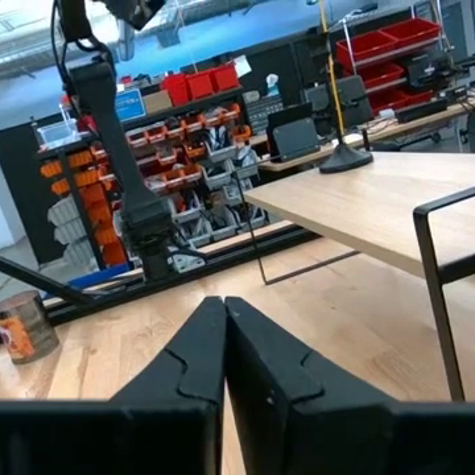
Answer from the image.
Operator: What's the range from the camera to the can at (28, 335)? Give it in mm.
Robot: The depth is 638 mm.
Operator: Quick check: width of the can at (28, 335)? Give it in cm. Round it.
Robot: Maybe 7 cm.
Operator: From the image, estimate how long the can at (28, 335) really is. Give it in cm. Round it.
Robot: Somewhere around 10 cm.
